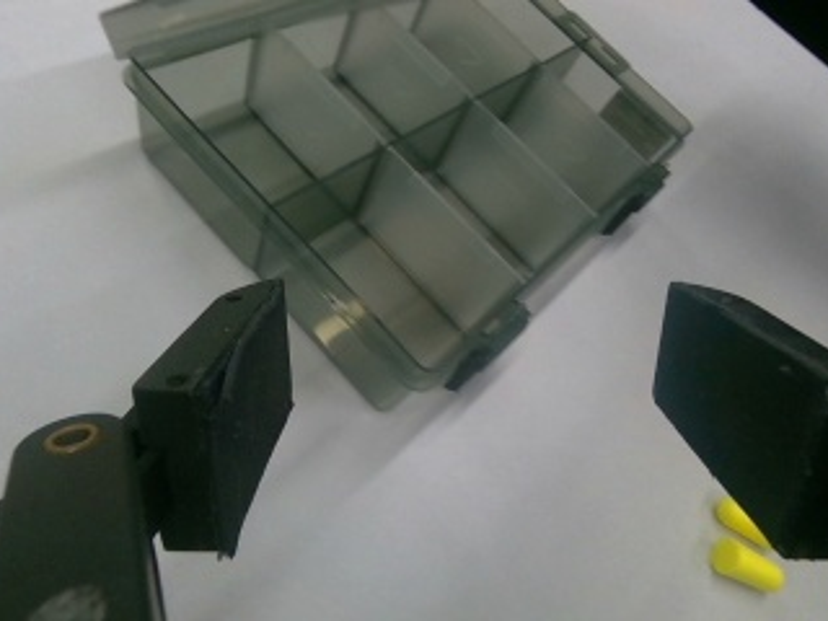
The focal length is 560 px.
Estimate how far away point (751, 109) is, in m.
0.372
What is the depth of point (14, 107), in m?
0.188
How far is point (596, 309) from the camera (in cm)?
23.9
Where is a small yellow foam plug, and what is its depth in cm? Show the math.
Location: (738, 562)
Endpoints: (712, 549), (782, 584)
Size in the image = √((782 − 712)² + (584 − 549)²) = 78 px
Real size ≈ 2.6 cm
Depth = focal length × real size ÷ size in the image = 560 × 2.6 ÷ 78 = 18.7 cm
